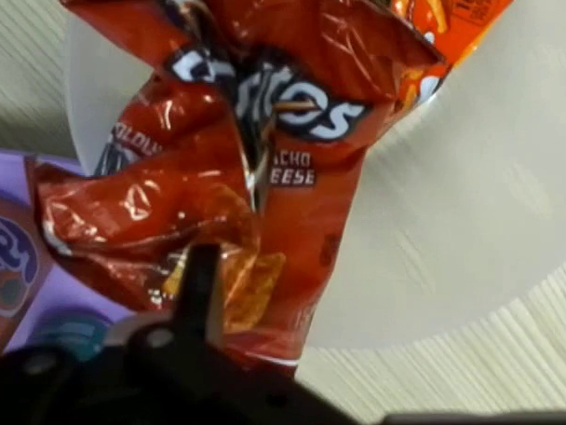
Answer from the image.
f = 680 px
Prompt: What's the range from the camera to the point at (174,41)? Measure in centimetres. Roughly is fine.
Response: Approx. 17 centimetres

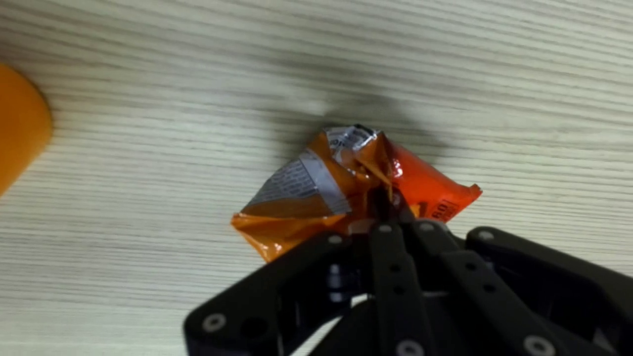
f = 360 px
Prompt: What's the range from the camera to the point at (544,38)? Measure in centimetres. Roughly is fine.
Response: Approx. 18 centimetres

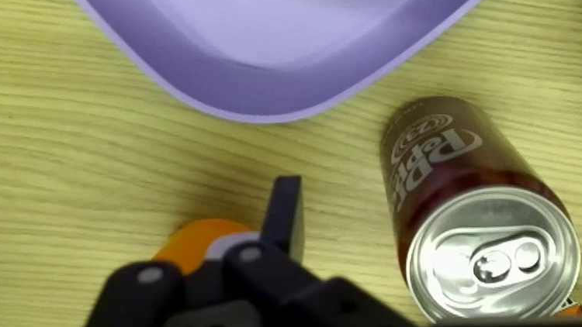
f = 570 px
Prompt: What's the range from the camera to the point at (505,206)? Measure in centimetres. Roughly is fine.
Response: Approx. 16 centimetres

